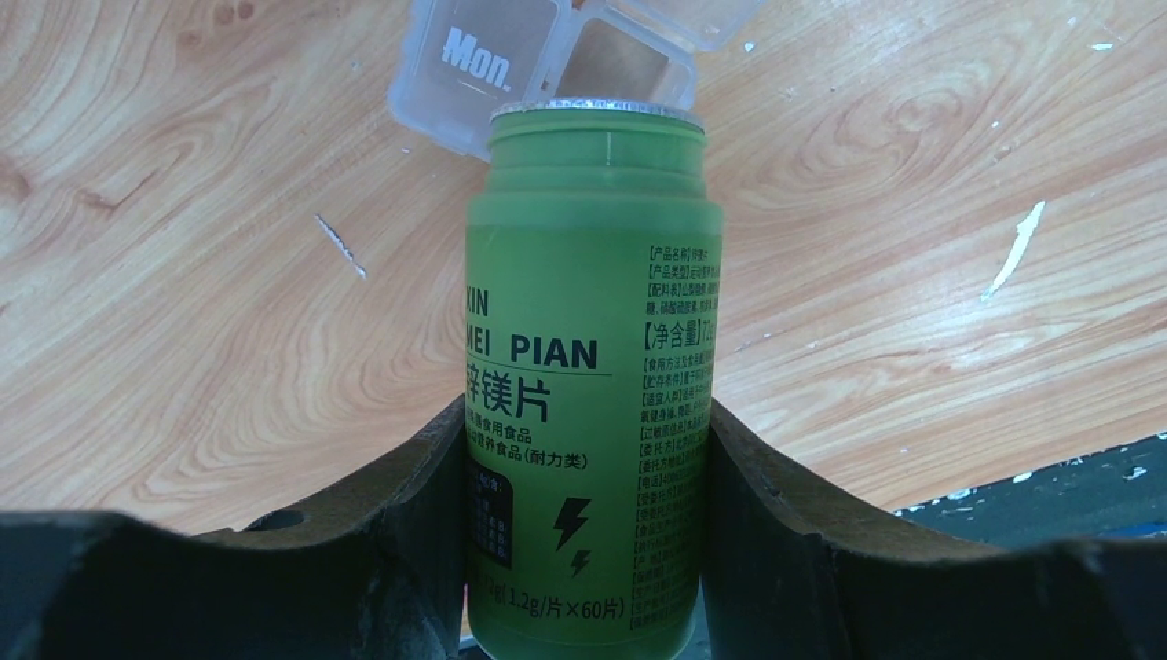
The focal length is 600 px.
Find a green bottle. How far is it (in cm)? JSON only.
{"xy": [593, 227], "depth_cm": 9.3}
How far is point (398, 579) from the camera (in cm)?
7.5
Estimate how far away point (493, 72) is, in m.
0.119
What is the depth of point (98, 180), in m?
0.161
